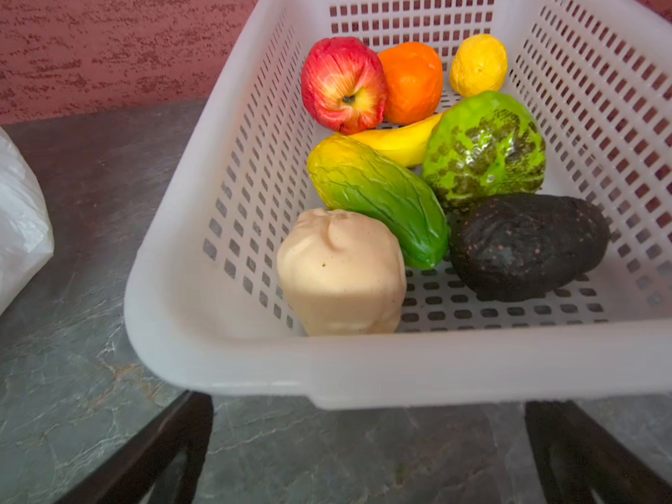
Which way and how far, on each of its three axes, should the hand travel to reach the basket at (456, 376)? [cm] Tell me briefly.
2.5 centimetres to the right, 1.3 centimetres up and 0.1 centimetres back to get there.
